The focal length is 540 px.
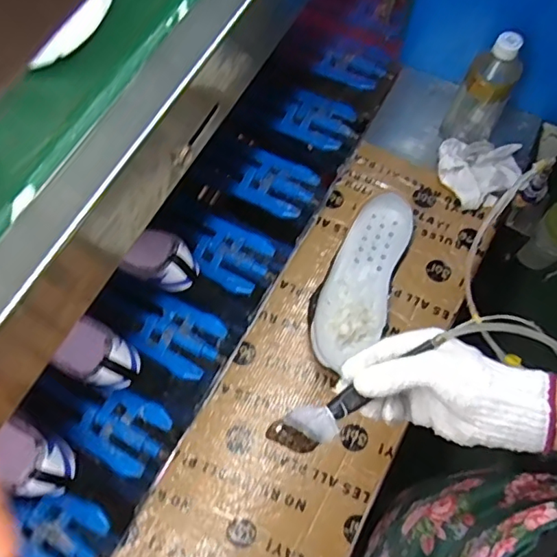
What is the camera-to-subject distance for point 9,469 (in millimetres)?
573

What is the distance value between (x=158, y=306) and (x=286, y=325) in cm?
19.2

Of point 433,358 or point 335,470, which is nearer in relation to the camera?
point 433,358

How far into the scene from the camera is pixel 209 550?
0.600m

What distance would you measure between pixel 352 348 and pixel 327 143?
0.344 metres

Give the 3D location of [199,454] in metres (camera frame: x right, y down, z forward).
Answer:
(-0.093, 0.209, 0.639)

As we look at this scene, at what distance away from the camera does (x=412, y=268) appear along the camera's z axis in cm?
73.7

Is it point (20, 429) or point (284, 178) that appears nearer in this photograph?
point (20, 429)

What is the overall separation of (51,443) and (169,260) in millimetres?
248

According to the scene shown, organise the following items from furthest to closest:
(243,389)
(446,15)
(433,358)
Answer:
(446,15) → (243,389) → (433,358)

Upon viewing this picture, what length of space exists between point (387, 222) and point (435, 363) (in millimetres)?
353

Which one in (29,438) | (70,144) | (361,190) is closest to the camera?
(70,144)

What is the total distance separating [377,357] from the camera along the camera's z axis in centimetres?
44.0

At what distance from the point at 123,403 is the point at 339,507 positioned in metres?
0.299

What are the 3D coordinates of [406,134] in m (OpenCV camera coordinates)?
(0.192, -0.216, 0.807)

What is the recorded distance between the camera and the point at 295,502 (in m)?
0.617

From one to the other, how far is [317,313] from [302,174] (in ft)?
0.819

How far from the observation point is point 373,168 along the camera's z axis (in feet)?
2.578

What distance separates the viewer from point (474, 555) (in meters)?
0.423

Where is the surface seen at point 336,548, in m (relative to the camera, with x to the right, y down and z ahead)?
(0.065, 0.301, 0.600)

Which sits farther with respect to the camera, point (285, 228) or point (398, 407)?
point (285, 228)

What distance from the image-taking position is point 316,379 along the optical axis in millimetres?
675

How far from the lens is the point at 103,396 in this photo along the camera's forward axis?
710mm
